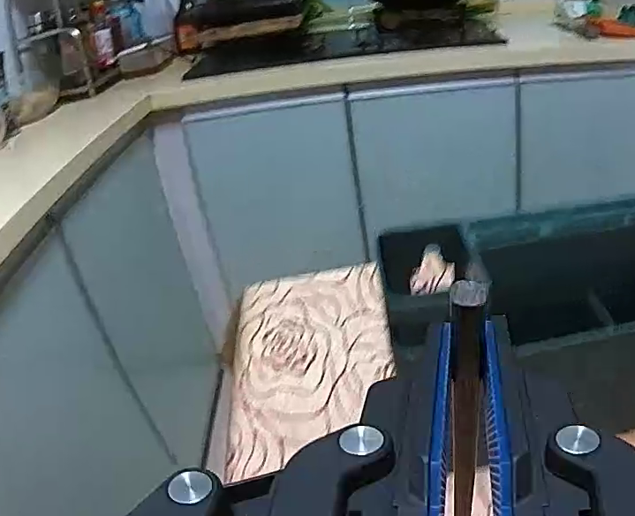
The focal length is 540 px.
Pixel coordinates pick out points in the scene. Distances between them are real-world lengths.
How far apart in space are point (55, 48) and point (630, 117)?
4.595ft

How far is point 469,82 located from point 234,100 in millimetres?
498

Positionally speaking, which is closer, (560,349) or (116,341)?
(560,349)

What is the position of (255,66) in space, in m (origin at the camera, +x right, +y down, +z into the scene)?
(-0.150, -0.414, 1.156)

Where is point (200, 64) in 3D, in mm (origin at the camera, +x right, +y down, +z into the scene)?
(-310, -465, 1280)

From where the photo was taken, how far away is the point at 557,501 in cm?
6.3

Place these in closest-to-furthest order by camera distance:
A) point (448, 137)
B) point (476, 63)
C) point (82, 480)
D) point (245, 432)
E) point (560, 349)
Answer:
point (560, 349) → point (245, 432) → point (82, 480) → point (476, 63) → point (448, 137)

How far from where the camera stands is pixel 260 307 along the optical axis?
0.58 metres

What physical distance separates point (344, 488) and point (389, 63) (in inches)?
42.57

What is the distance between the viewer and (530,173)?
1158 millimetres

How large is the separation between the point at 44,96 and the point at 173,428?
2.590 feet

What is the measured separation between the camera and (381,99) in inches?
42.96

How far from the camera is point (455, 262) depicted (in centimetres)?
32.9

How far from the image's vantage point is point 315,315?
1.815 ft

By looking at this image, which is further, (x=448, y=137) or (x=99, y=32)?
(x=99, y=32)

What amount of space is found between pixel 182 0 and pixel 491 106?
0.98 meters

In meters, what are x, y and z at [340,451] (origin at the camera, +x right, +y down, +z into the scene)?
(0.002, 0.028, 0.077)

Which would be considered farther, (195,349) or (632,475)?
(195,349)

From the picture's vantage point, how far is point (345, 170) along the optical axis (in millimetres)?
1180

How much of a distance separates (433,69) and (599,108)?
39.1 cm

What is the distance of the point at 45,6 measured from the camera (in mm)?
1167

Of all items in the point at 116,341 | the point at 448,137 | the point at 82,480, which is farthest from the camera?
the point at 448,137

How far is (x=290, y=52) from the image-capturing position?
121.5cm
